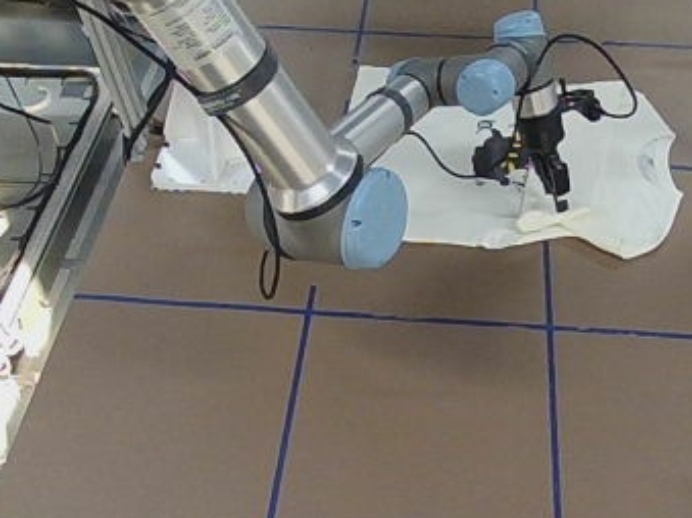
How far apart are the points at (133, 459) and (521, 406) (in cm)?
57.8
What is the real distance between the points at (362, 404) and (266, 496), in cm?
19.8
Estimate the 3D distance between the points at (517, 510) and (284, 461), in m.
0.34
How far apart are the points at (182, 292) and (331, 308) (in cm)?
25.5
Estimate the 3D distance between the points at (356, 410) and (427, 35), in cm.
97.9
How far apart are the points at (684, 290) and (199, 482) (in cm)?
84.7
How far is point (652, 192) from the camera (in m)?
1.41
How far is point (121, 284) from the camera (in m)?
1.28
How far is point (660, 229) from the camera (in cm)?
135.7
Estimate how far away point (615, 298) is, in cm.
127.2
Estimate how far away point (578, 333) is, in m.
1.23
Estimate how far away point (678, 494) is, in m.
1.07
